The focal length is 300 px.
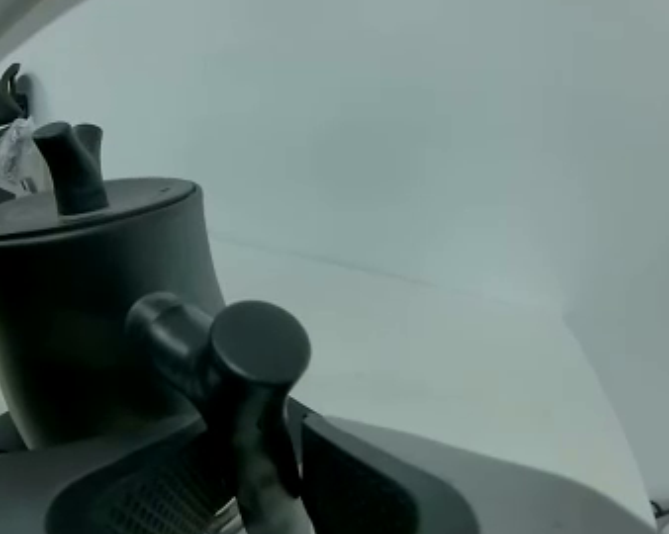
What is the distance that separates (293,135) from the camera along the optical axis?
0.43m

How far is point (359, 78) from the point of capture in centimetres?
37.6

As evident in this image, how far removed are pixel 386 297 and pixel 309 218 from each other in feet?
0.57

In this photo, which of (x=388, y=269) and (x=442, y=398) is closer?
(x=442, y=398)

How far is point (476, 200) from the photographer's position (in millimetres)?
399

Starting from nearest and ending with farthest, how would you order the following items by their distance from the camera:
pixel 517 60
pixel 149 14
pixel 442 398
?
pixel 442 398, pixel 517 60, pixel 149 14

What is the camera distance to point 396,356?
0.31m

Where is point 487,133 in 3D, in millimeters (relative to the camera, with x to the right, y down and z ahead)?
(203, -170, 362)

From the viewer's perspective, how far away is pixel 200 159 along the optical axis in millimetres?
488

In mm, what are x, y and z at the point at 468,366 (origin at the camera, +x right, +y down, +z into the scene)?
(145, 105, 308)

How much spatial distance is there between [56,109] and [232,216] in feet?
2.13

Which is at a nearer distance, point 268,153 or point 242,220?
point 268,153

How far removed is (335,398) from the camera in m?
0.25

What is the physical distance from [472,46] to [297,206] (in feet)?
1.10

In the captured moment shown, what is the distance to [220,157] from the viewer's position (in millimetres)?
476

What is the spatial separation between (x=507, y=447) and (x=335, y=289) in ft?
0.91

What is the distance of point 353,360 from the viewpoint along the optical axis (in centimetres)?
29.9
